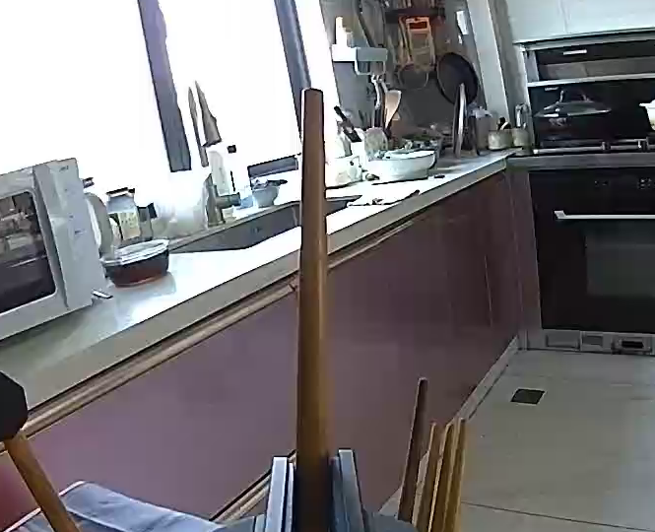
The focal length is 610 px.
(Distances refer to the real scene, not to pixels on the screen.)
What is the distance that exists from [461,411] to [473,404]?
0.353 ft

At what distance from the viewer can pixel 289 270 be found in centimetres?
112.2

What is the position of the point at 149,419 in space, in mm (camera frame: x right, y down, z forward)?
(-261, 221, 839)

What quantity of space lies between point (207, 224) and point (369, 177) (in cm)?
70.9

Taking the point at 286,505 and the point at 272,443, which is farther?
the point at 272,443

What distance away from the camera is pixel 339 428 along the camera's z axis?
1.28 meters

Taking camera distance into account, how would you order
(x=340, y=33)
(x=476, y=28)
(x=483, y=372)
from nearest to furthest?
(x=483, y=372)
(x=340, y=33)
(x=476, y=28)

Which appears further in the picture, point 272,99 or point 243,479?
point 272,99

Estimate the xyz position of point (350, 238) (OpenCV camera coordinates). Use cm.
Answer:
(4.9, -5.8, 130.1)

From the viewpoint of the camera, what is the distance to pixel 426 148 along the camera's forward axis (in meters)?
2.13

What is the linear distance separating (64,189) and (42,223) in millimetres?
106

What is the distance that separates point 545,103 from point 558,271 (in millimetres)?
786

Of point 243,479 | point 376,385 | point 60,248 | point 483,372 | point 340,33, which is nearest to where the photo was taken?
point 60,248

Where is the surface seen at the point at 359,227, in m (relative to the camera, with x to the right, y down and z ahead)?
(0.069, -0.086, 1.332)

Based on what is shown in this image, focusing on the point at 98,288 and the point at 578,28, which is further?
the point at 578,28

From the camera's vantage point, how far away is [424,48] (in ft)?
8.67

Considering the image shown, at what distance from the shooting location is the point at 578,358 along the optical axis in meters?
2.24

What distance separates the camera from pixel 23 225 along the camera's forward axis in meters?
0.85

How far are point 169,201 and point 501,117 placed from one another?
1662 millimetres

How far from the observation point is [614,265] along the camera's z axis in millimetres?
2118

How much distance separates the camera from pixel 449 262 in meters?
1.80

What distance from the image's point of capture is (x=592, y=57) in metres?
2.34

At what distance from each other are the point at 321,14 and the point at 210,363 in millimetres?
1759
